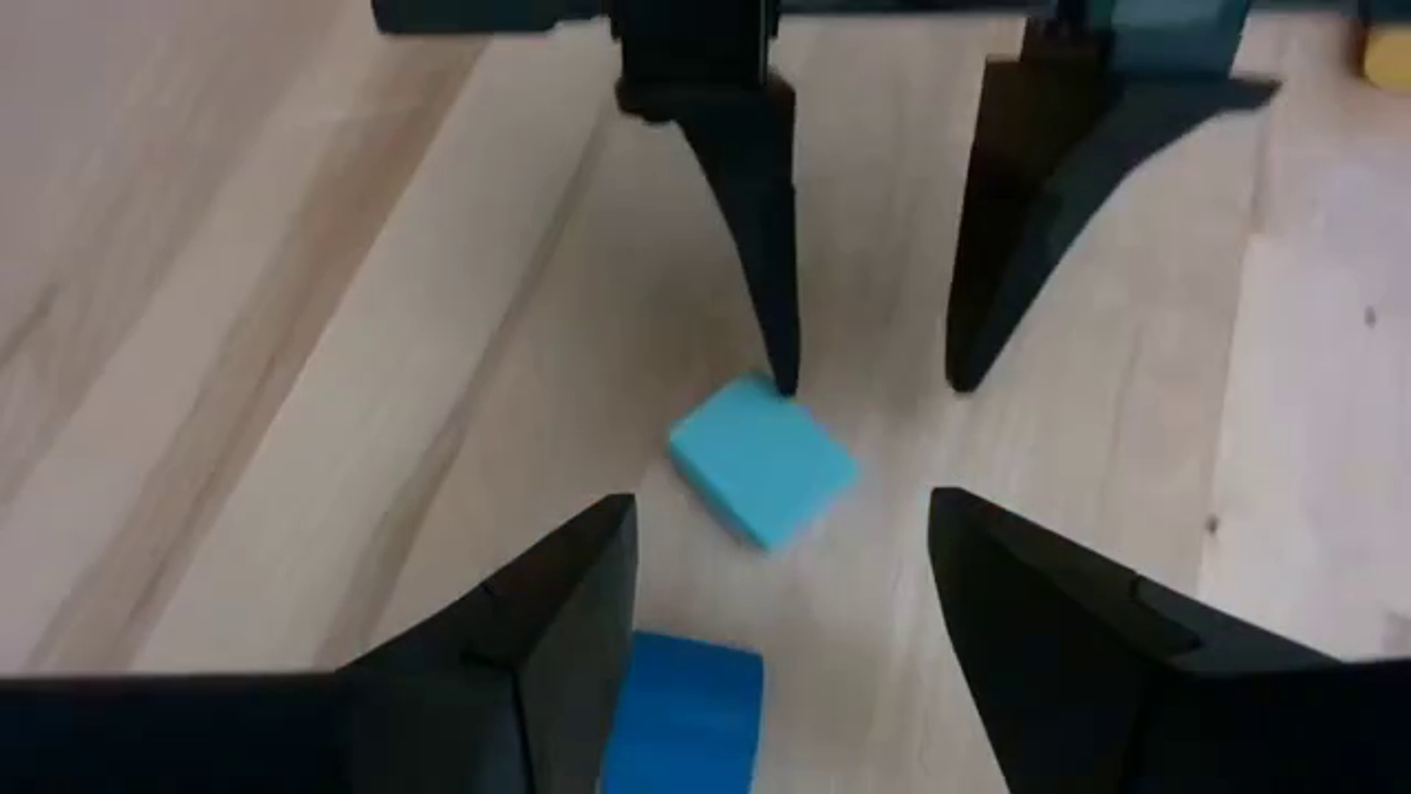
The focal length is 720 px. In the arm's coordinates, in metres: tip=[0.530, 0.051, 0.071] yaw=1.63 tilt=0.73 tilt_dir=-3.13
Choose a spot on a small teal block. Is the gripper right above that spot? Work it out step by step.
Small teal block: at (757, 455)
Where the gripper would land: (744, 583)
Offset right in the picture ≈ 0.003 m
Offset up in the picture ≈ 0.028 m
Picture right, in the arm's axes = (cos(yaw), sin(yaw)) = (cos(1.63), sin(1.63)) = (-0.059, 0.998)
Picture up, in the arm's axes = (-sin(yaw), cos(yaw)) = (-0.998, -0.059)
Move = offset right × picture right + offset up × picture up = 0.003 × (-0.059, 0.998) + 0.028 × (-0.998, -0.059) = (-0.028, 0.001) m
Target = tip + move = (0.530, 0.051) + (-0.028, 0.001) = (0.502, 0.052) m
Distance to move = √((-0.028)² + 0.001²) = 0.028 m
Lined up (within 0.02 m)? 0.028 ≥ 0.02, so no
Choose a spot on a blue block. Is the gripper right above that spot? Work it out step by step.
Blue block: at (684, 742)
Where the gripper would land: (744, 583)
Offset right in the picture ≈ -0.014 m
Offset up in the picture ≈ -0.034 m
Picture right, in the arm's axes = (cos(yaw), sin(yaw)) = (cos(1.63), sin(1.63)) = (-0.059, 0.998)
Picture up, in the arm's axes = (-sin(yaw), cos(yaw)) = (-0.998, -0.059)
Move = offset right × picture right + offset up × picture up = -0.014 × (-0.059, 0.998) + (-0.034) × (-0.998, -0.059) = (0.035, -0.012) m
Target = tip + move = (0.530, 0.051) + (0.035, -0.012) = (0.565, 0.039) m
Distance to move = √(0.035² + (-0.012)²) = 0.037 m
Lined up (within 0.02 m)? 0.037 ≥ 0.02, so no
